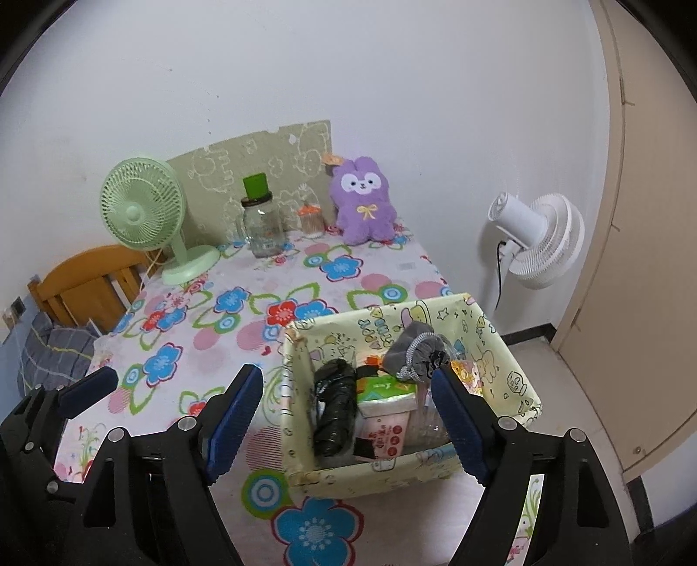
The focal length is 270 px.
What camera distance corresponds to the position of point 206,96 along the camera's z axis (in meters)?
0.454

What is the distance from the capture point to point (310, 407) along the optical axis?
0.771 feet

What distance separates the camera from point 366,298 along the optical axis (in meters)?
0.437

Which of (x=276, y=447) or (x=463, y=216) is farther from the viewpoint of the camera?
(x=463, y=216)

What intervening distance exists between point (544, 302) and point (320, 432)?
1267mm

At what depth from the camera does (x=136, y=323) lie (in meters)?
0.451

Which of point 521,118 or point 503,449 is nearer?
point 503,449

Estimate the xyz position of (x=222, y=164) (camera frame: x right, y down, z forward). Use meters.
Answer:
(-0.316, -0.343, 0.574)

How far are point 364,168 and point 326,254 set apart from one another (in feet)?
0.755

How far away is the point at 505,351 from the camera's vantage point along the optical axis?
0.660ft

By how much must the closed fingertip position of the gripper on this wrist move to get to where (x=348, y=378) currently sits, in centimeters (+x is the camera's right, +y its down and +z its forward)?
(0.1, 3.8, 11.3)

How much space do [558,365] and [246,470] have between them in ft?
4.685

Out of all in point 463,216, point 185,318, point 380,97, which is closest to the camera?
point 185,318

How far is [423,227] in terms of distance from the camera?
0.741 m

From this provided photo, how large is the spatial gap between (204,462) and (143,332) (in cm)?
51.4

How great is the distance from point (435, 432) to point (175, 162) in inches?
31.16

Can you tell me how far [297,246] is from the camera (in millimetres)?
617

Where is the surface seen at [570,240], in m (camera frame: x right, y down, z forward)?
(0.536, -0.139, 0.465)

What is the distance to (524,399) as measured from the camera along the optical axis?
170 millimetres

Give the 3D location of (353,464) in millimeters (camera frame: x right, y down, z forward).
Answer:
(7, 147, 206)

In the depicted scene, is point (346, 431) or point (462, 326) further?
point (462, 326)

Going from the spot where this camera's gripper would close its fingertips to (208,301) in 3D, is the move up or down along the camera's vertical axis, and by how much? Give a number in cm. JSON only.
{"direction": "up", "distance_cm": 3.0}

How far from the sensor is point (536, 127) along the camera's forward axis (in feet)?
1.791

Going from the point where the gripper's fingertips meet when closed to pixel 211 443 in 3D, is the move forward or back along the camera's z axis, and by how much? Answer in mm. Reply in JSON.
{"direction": "back", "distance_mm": 65}

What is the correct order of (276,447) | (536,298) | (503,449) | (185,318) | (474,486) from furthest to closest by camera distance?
1. (536,298)
2. (185,318)
3. (276,447)
4. (474,486)
5. (503,449)

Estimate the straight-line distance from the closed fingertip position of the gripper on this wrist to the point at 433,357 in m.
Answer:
0.104

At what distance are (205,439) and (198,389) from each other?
0.312 meters
